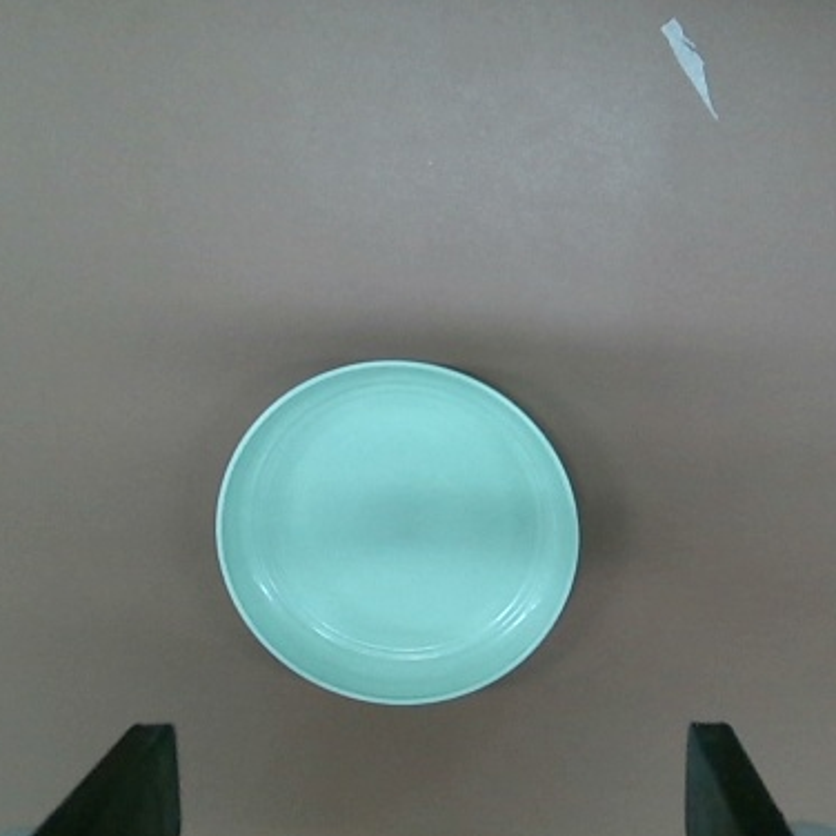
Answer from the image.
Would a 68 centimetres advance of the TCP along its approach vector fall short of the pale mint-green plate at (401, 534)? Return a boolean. false
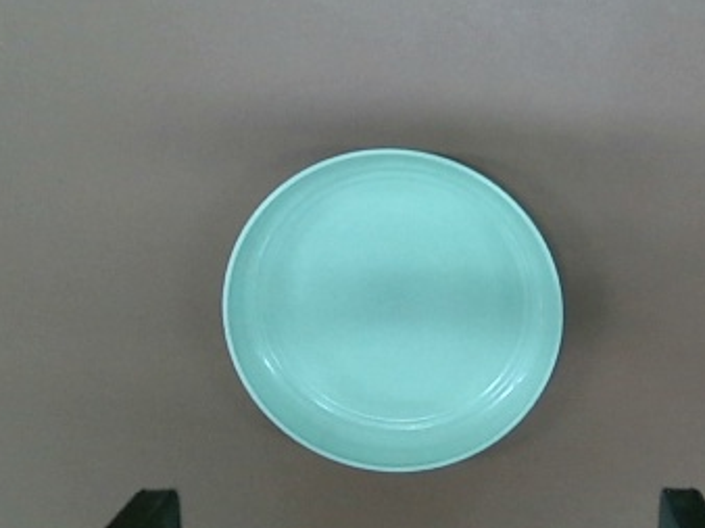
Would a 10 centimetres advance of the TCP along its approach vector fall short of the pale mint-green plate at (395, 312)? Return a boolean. true
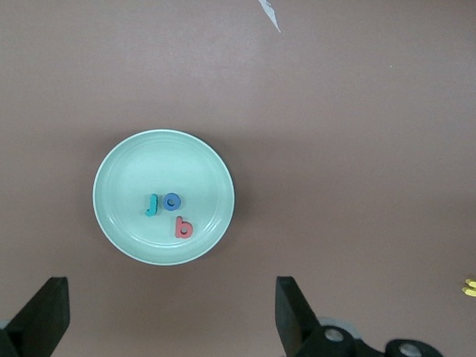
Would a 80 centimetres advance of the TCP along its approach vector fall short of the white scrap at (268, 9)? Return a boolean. false
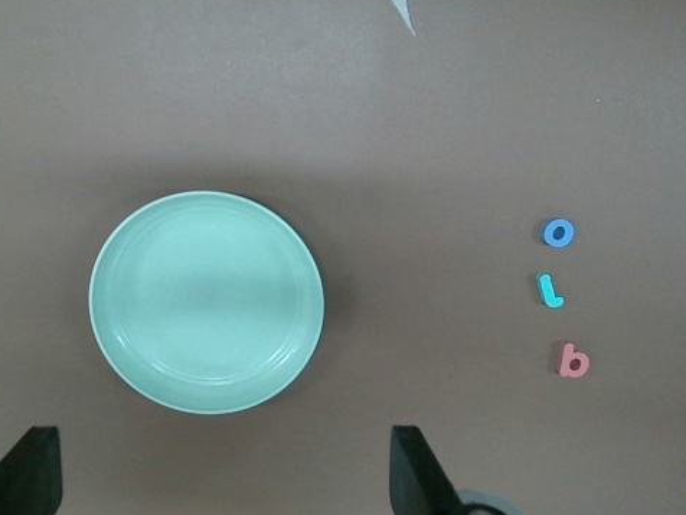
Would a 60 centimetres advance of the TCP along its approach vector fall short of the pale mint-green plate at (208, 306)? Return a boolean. false
